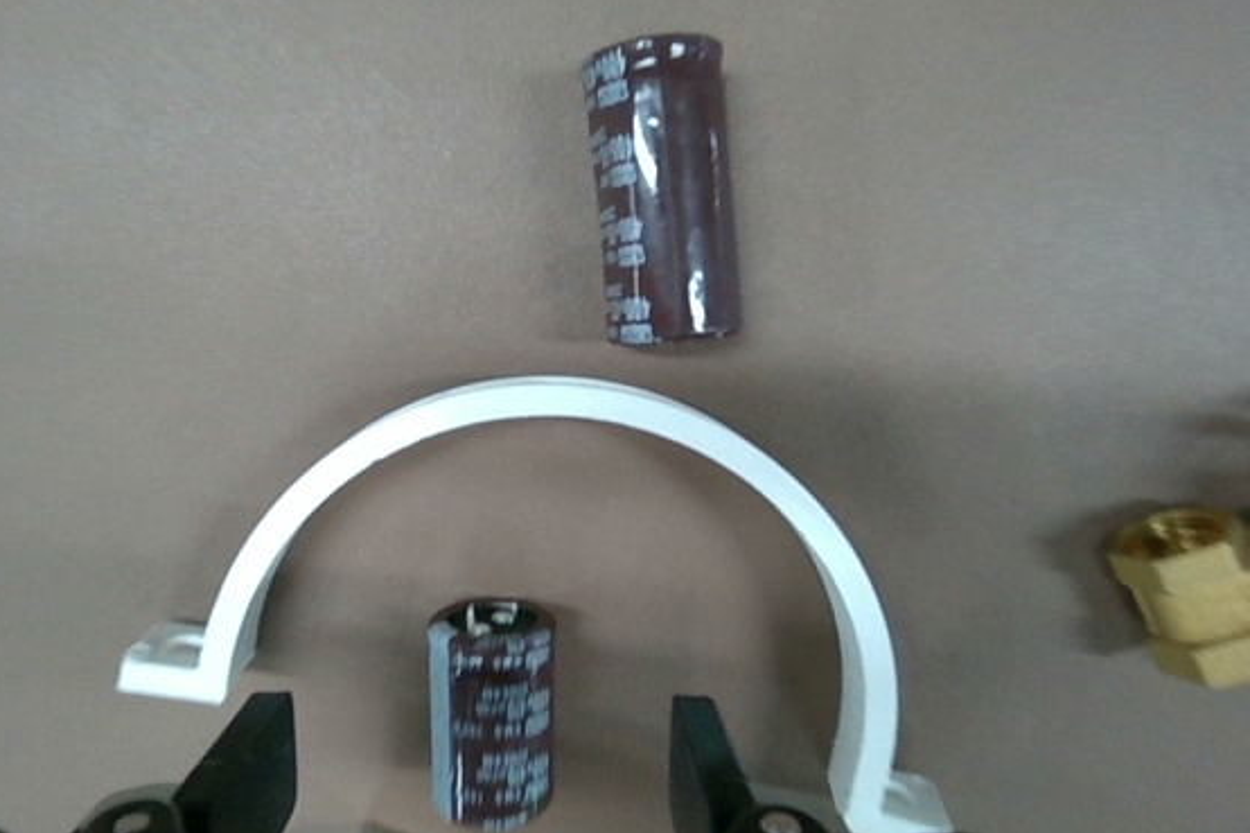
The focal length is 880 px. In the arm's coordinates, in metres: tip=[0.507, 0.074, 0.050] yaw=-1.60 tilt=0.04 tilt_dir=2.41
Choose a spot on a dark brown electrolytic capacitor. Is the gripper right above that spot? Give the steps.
Dark brown electrolytic capacitor: at (650, 89)
Where the gripper would land: (492, 694)
Offset right in the picture ≈ 0.036 m
Offset up in the picture ≈ 0.129 m
Picture right, in the arm's axes = (cos(yaw), sin(yaw)) = (cos(-1.60), sin(-1.60)) = (-0.029, -1.000)
Picture up, in the arm's axes = (-sin(yaw), cos(yaw)) = (1.000, -0.029)
Move = offset right × picture right + offset up × picture up = 0.036 × (-0.029, -1.000) + 0.129 × (1.000, -0.029) = (0.128, -0.040) m
New position = tip + move = (0.507, 0.074) + (0.128, -0.040) = (0.635, 0.034) m
Distance to move = √(0.128² + (-0.040)²) = 0.134 m
Lined up (within 0.02 m)? 0.134 ≥ 0.02, so no
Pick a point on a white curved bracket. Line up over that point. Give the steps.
White curved bracket: at (183, 660)
Where the gripper would land: (492, 694)
Offset right in the picture ≈ -0.072 m
Offset up in the picture ≈ 0.006 m
Picture right, in the arm's axes = (cos(yaw), sin(yaw)) = (cos(-1.60), sin(-1.60)) = (-0.029, -1.000)
Picture up, in the arm's axes = (-sin(yaw), cos(yaw)) = (1.000, -0.029)
Move = offset right × picture right + offset up × picture up = -0.072 × (-0.029, -1.000) + 0.006 × (1.000, -0.029) = (0.008, 0.072) m
New position = tip + move = (0.507, 0.074) + (0.008, 0.072) = (0.515, 0.146) m
Distance to move = √(0.008² + 0.072²) = 0.072 m
Lined up already (within 0.02 m)? 0.072 ≥ 0.02, so no
